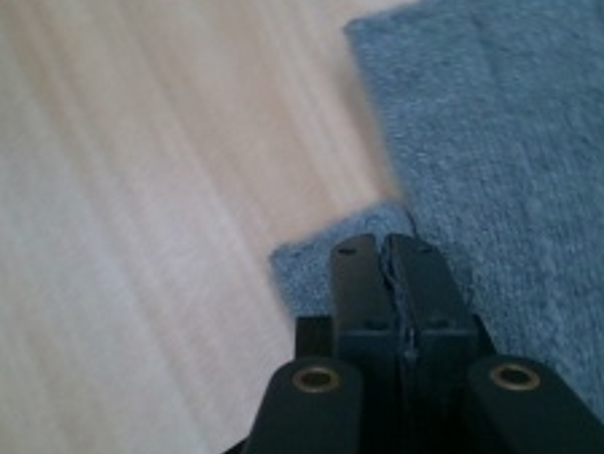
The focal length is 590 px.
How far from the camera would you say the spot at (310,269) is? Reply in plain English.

Its depth is about 0.114 m.

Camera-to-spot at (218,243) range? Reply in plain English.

0.125 m or so.

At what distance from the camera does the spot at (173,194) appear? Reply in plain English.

Roughly 0.129 m.

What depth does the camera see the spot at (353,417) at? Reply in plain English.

It's 0.062 m away.

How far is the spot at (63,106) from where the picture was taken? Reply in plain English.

Estimated at 0.139 m.

